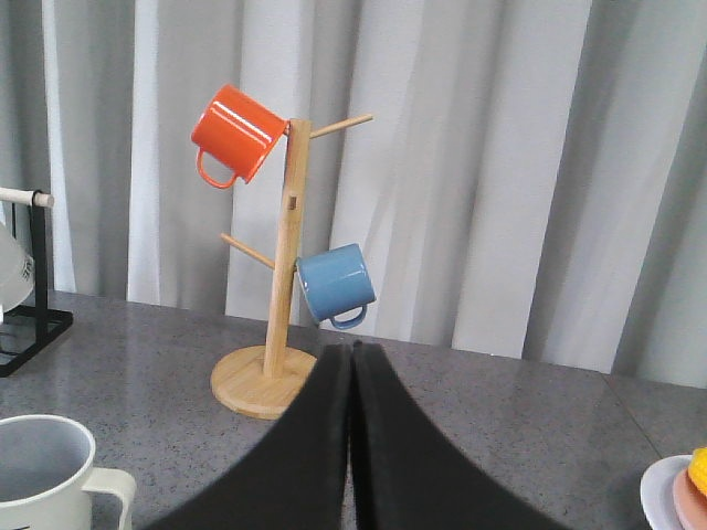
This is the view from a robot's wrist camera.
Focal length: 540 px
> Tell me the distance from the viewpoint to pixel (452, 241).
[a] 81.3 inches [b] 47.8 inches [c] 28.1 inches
[c] 28.1 inches
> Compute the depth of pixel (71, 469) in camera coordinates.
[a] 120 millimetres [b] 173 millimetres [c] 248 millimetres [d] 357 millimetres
[d] 357 millimetres
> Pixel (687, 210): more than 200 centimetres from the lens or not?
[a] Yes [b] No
[b] No
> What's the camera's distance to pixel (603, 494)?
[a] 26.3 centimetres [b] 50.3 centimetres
[b] 50.3 centimetres
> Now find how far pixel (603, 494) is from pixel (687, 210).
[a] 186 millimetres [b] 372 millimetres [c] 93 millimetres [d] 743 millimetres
[b] 372 millimetres
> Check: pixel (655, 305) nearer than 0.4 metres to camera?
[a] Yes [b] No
[b] No
